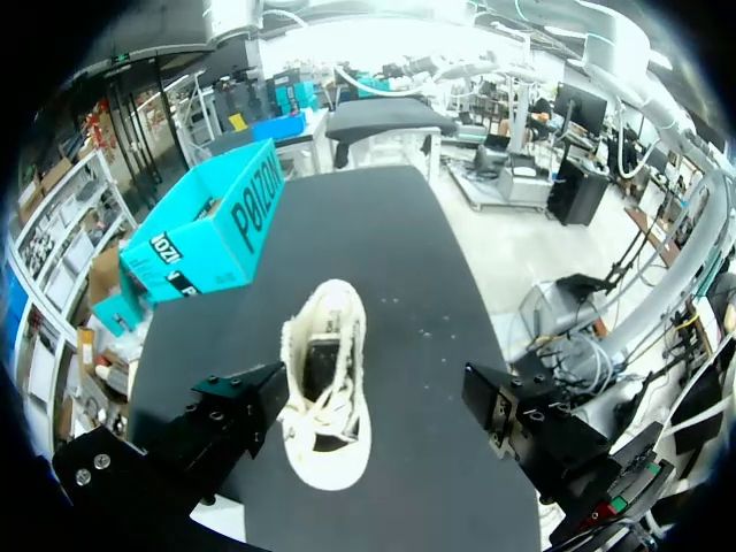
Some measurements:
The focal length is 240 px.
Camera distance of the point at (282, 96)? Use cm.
135
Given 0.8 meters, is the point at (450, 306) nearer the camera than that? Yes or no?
yes
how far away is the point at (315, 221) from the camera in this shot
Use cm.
51
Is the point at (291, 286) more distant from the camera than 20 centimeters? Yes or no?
yes
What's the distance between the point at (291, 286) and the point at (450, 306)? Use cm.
26
